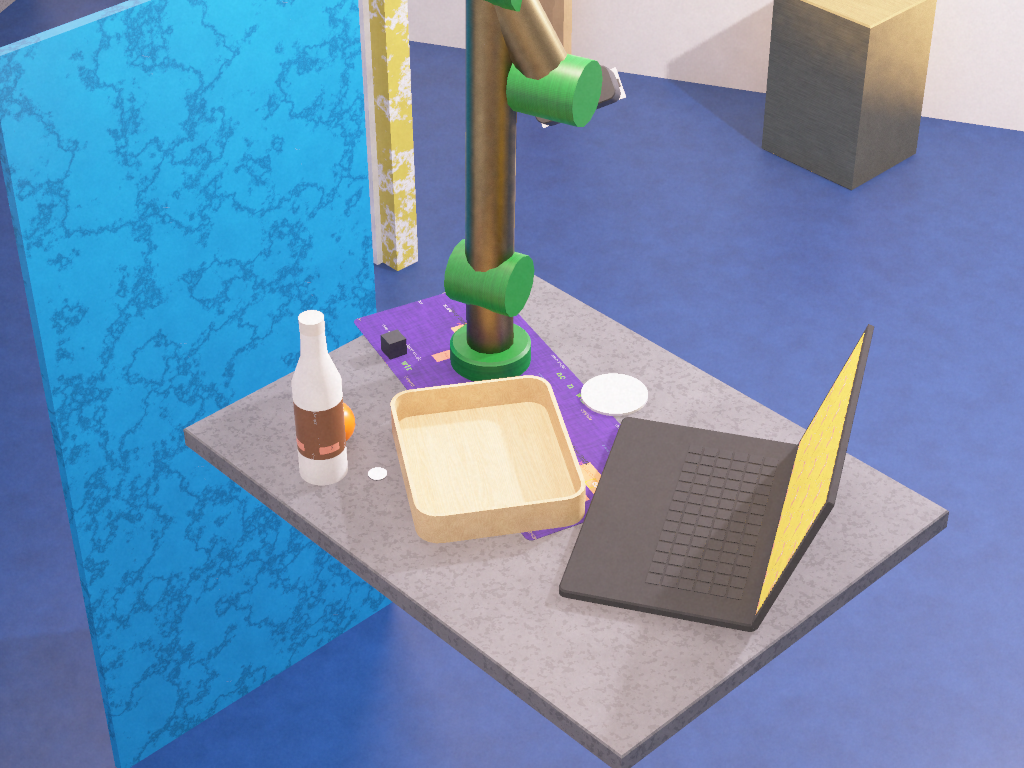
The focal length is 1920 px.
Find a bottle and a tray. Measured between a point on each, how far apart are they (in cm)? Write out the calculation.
Bottle: pixel (318, 406), depth ~ 229.8 cm
Tray: pixel (486, 459), depth ~ 240.4 cm
Difference across the image ~ 21.0 cm
Depth difference = 240.4 - 229.8 = 10.6 cm
Distance = sqrt(difference across the image**2 + depth difference**2) = sqrt(21.0**2 + 10.6**2) = 23.5 cm
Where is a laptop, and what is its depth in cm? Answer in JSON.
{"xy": [711, 513], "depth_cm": 230.4}
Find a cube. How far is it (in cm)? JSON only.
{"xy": [393, 344], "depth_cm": 256.9}
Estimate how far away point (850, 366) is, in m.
2.268
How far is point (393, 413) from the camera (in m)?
2.417
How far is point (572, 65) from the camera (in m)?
2.283
